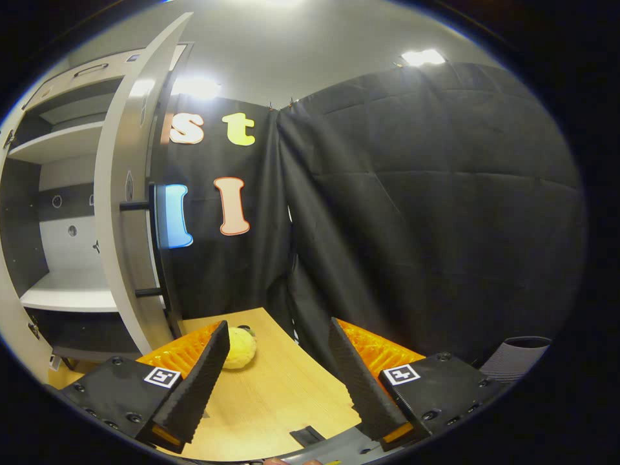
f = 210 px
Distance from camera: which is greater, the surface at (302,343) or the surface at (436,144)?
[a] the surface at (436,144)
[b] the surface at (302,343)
b

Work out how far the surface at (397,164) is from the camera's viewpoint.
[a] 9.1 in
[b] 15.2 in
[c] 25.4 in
c

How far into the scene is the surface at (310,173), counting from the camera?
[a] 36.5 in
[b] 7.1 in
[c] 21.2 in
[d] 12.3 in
a

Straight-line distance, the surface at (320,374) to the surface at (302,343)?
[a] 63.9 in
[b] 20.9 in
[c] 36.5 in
b

